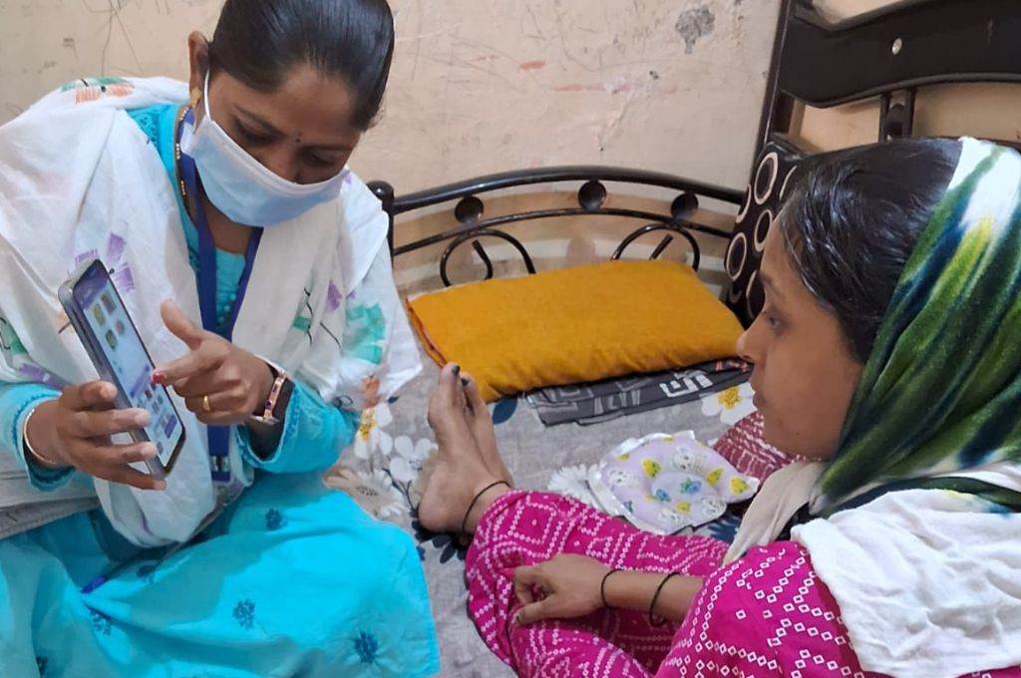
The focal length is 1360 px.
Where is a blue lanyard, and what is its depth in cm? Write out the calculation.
Location: (211, 295)
Endpoints: (189, 112), (229, 479)
Apparent size = √((229 - 189)² + (479 - 112)²) = 369 px
Physical size ≈ 35.7 cm
Distance = focal length · physical size / apparent size = 1360 · 35.7 / 369 = 131.6 cm
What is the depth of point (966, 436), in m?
1.075
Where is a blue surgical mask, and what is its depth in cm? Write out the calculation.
Location: (248, 177)
Endpoints: (180, 137), (307, 210)
Apparent size = √((307 - 180)² + (210 - 137)²) = 146 px
Physical size ≈ 13.2 cm
Distance = focal length · physical size / apparent size = 1360 · 13.2 / 146 = 123.0 cm
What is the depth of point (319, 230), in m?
1.347
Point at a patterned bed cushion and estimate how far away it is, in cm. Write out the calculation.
Location: (758, 225)
Endpoints: (735, 313), (780, 142)
Apparent size = √((780 - 735)² + (313 - 142)²) = 177 px
Physical size ≈ 26.1 cm
Distance = focal length · physical size / apparent size = 1360 · 26.1 / 177 = 200.5 cm
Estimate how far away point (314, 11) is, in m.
1.182
